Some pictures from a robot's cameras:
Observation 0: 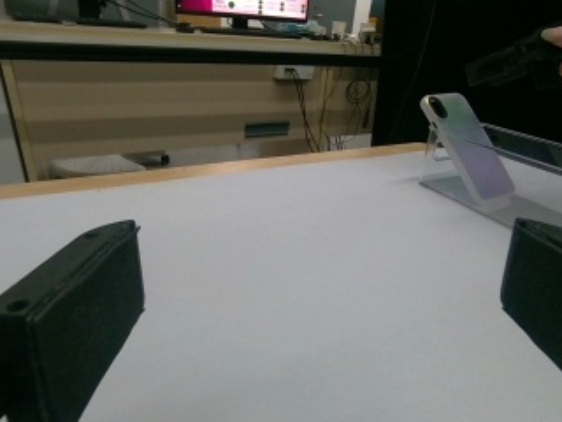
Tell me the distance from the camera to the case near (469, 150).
0.437m
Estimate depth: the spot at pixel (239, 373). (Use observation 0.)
0.201m
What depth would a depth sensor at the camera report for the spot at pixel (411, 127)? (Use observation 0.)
1.476m
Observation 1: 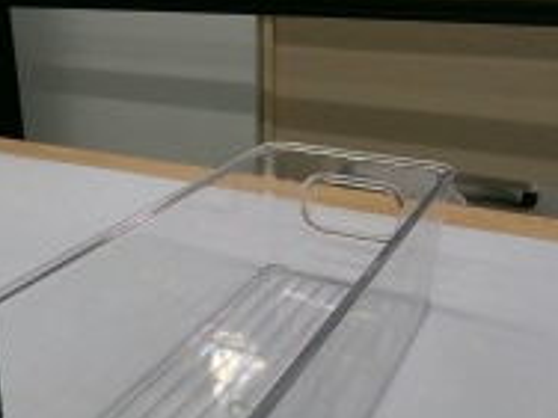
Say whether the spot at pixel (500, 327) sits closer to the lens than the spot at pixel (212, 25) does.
Yep
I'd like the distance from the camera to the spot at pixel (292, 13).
1.149m
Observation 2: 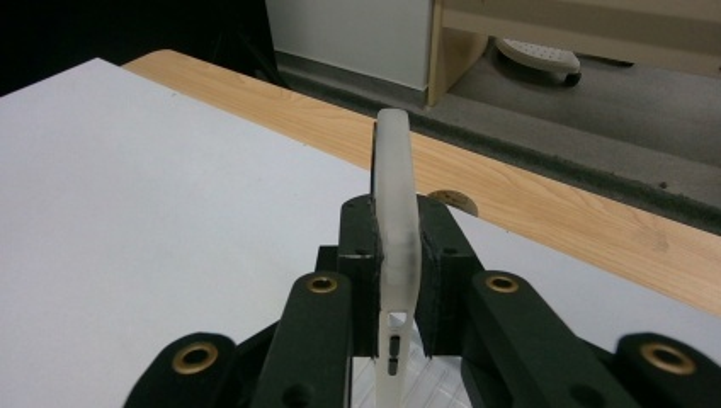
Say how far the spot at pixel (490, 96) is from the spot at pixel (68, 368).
1.609m
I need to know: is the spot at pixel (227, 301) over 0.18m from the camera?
Yep
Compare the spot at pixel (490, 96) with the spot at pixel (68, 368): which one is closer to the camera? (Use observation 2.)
The spot at pixel (68, 368)
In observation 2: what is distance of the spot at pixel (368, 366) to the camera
0.205m
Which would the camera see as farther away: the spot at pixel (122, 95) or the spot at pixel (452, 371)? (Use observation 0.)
The spot at pixel (122, 95)
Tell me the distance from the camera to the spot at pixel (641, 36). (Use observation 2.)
0.965m
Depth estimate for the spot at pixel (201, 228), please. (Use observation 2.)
0.292m
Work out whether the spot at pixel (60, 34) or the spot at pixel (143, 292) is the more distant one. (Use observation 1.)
The spot at pixel (60, 34)
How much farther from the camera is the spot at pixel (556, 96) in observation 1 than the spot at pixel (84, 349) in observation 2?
1.095m
